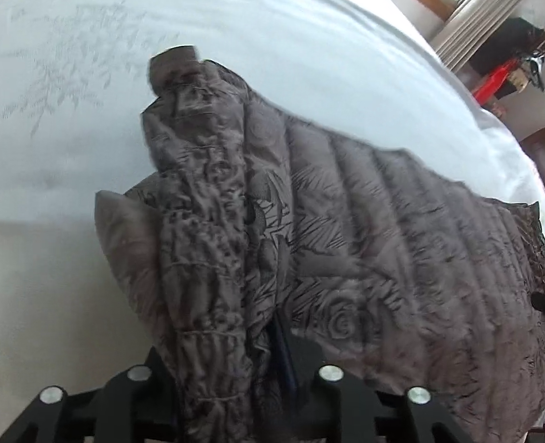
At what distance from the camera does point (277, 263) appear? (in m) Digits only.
0.112
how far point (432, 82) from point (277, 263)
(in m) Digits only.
0.568
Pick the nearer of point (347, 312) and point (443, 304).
point (347, 312)
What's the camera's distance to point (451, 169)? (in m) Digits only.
0.351
